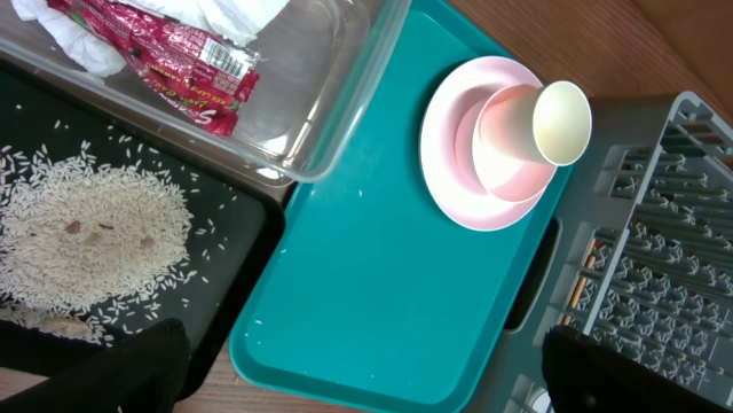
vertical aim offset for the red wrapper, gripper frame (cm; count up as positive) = 4
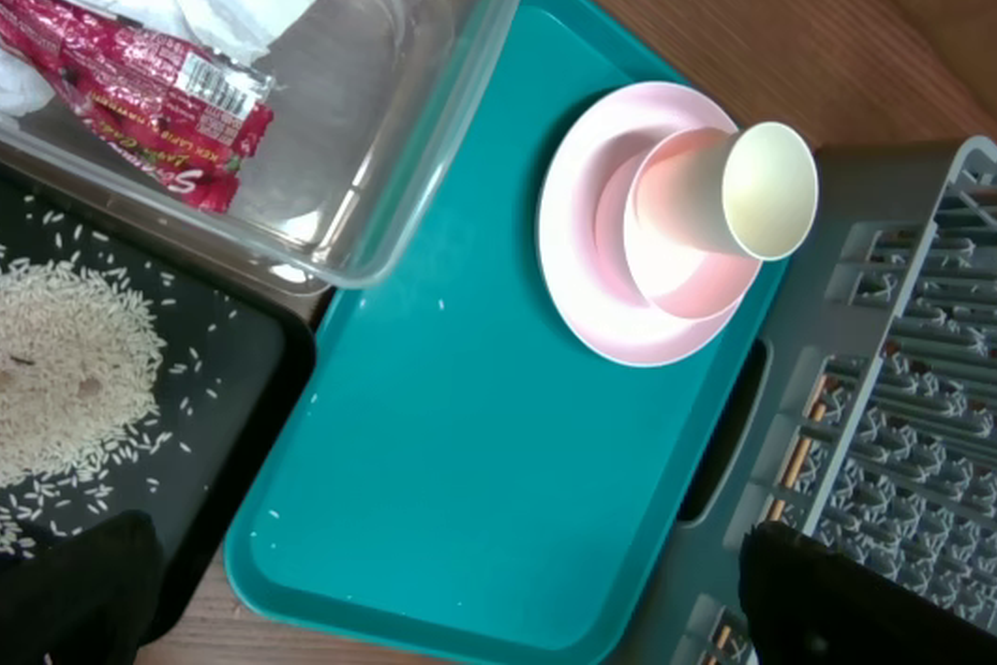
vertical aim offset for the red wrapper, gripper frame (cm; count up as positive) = 5
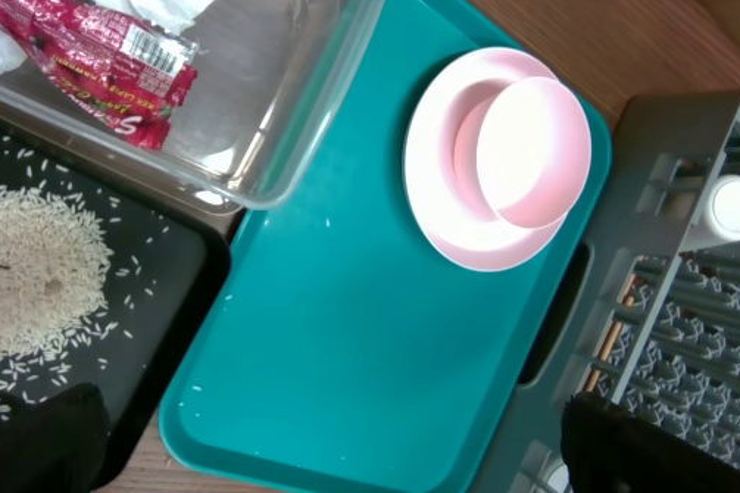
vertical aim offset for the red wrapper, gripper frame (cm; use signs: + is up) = 4
